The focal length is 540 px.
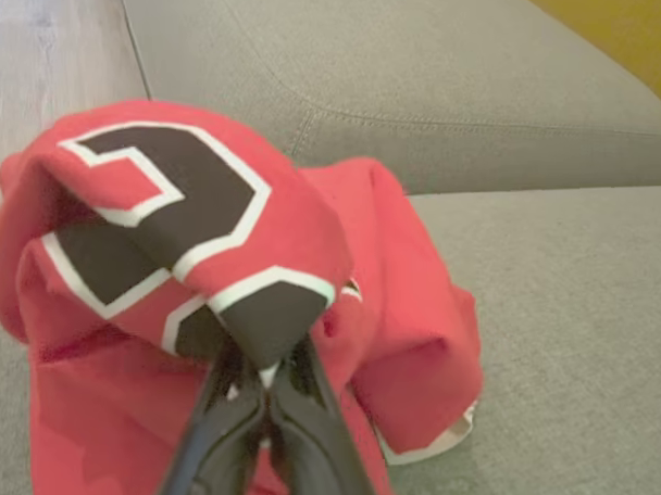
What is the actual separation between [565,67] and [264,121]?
403 millimetres

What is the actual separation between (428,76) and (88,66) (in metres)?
0.837

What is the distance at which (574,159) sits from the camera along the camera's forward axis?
597 mm

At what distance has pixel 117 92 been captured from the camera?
1.045 m

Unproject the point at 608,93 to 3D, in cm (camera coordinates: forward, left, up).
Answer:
(66.8, -31.7, 17.7)

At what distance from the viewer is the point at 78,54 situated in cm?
111.2

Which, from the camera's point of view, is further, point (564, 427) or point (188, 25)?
point (188, 25)

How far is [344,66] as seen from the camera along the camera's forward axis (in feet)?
1.683

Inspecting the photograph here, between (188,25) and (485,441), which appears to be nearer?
(485,441)

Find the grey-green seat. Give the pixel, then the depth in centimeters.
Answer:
[655, 372], 29.0 centimeters

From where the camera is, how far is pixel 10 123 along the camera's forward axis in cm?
88.4

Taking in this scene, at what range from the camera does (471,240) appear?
0.346 m

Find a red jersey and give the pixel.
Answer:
(89,417)

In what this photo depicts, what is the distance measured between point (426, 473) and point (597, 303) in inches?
6.51

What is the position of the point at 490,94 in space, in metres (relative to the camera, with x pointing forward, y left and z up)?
(0.559, -0.156, 0.149)

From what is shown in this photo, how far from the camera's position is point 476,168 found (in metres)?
0.544

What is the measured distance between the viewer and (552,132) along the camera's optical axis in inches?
22.51

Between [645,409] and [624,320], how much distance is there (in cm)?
6.1

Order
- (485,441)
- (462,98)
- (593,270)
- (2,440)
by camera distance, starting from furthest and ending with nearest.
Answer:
(462,98) → (593,270) → (485,441) → (2,440)
